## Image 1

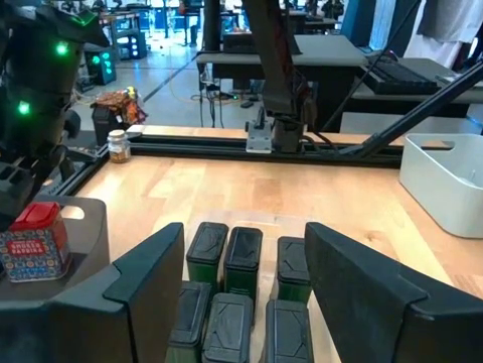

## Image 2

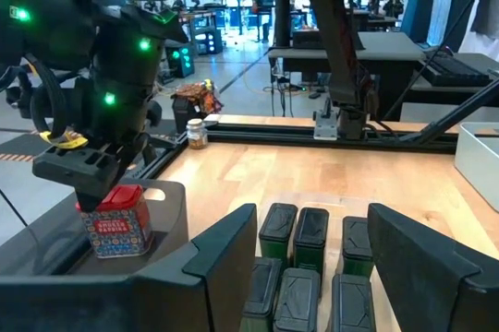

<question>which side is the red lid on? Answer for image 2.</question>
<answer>left</answer>
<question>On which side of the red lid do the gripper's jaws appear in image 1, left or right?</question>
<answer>right</answer>
